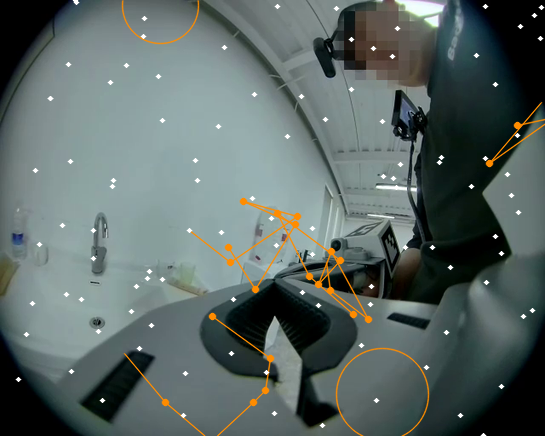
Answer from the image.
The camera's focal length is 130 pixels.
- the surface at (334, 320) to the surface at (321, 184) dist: 222 centimetres.
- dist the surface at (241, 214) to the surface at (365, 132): 224 centimetres.
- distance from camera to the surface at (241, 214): 92 centimetres.
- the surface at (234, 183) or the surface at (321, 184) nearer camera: The surface at (234, 183).
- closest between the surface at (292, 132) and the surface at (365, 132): The surface at (292, 132).
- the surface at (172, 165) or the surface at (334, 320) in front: The surface at (334, 320).
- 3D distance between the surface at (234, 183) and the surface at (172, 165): 39 centimetres.
